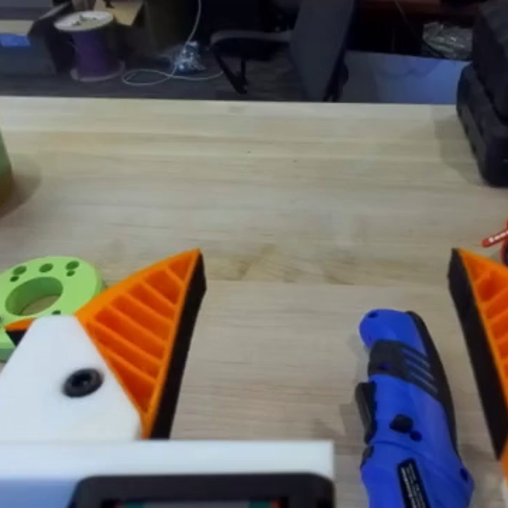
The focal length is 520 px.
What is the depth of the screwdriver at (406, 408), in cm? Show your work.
Actual size ≈ 5.1 cm
Edges: (358, 412), (451, 406)
Apparent size = √((451 − 358)² + (412 − 406)²) = 93 px
Distance = focal length × actual size ÷ apparent size = 520 × 5.1 ÷ 93 = 28.5 cm
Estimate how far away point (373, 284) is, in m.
0.400
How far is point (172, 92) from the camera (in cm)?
271.3
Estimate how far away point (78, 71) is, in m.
2.861
